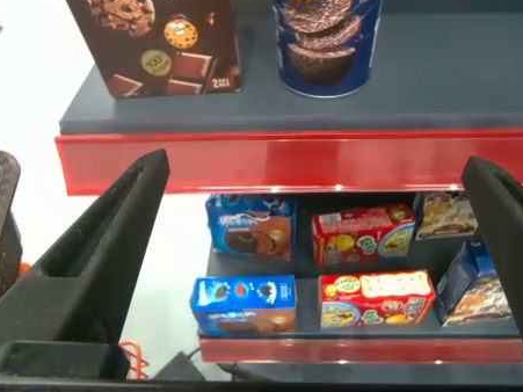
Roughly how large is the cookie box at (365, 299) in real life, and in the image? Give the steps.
Real size ~ 14.5 cm
Edges: (320, 302), (434, 296)
Size in pixels = sqrt((434 - 320)**2 + (302 - 296)**2) = 114 px
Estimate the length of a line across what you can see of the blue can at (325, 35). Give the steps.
Real size ~ 5.9 cm
Edges: (276, 35), (376, 35)
Size in pixels = 376 - 276 = 100 px
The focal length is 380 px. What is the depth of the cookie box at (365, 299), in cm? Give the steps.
Depth = focal length * real size / size in pixels = 380 * 14.5 / 114 = 48.3 cm
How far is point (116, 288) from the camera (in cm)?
8.9
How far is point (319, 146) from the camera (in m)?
0.236
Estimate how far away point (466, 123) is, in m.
0.233
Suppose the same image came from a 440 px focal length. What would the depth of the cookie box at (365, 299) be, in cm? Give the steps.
Depth = focal length * real size / size in pixels = 440 * 14.5 / 114 = 56.0 cm
